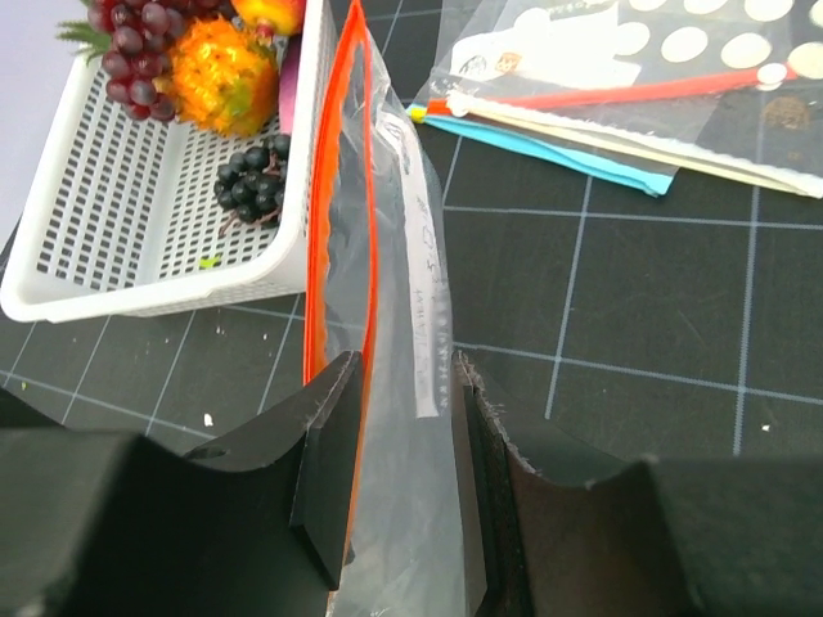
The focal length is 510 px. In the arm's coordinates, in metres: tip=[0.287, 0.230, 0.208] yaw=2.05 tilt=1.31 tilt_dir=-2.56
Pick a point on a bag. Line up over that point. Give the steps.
Bag: pixel (378, 301)
Going straight down, the gripper lands at: (519, 456)
Gap right in the picture ≈ -0.011 m
Gap up in the picture ≈ 0.025 m
Picture right, in the arm's axes = (cos(yaw), sin(yaw)) = (cos(2.05), sin(2.05)) = (-0.461, 0.887)
Picture up, in the arm's axes = (-sin(yaw), cos(yaw)) = (-0.887, -0.461)
Move = gap right * picture right + gap up * picture up = -0.011 * (-0.461, 0.887) + 0.025 * (-0.887, -0.461) = (-0.017, -0.021) m
New position = tip + move = (0.287, 0.230) + (-0.017, -0.021) = (0.270, 0.209) m
Length of the move = sqrt((-0.017)^2 + (-0.021)^2) = 0.027 m
Already lined up (within 0.02 m)? 0.027 >= 0.02, so no
